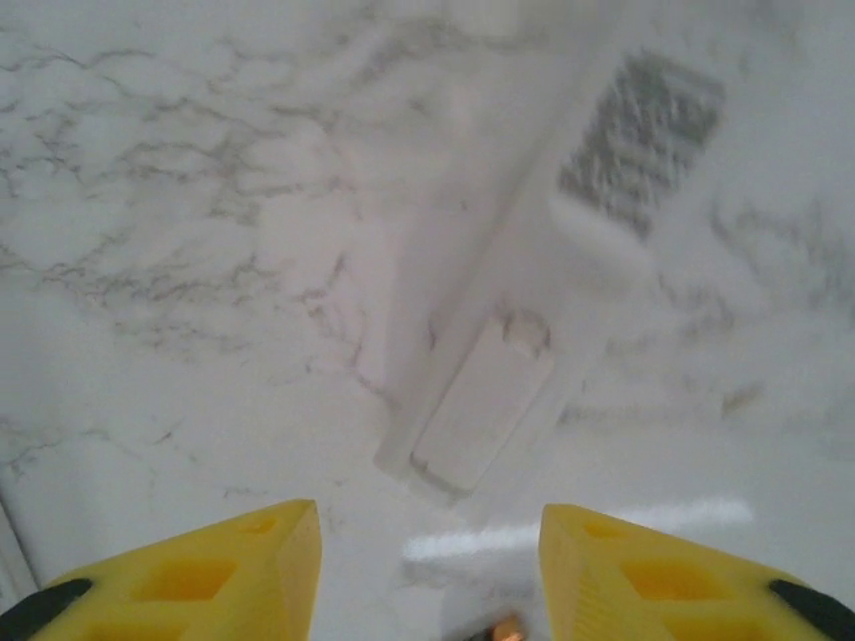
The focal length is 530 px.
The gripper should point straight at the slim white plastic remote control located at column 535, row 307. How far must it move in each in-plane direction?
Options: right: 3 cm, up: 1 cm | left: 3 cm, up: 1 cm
right: 3 cm, up: 1 cm
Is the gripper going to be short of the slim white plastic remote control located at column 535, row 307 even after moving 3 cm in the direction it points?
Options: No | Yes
Yes
